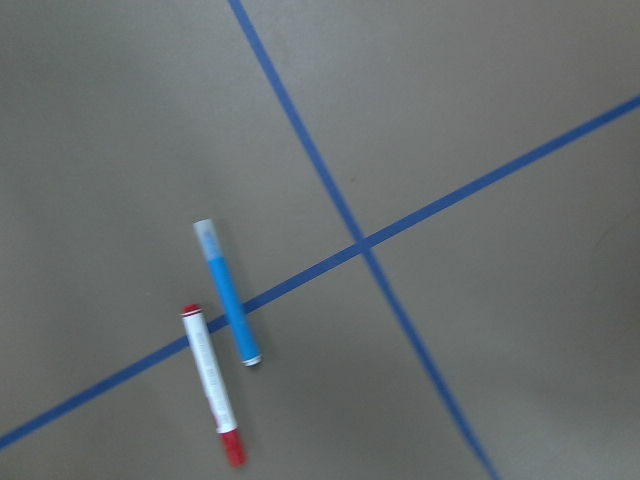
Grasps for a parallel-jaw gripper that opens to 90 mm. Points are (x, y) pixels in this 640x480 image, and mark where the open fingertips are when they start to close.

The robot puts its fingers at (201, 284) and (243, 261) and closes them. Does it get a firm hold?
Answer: Yes

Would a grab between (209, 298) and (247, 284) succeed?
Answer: Yes

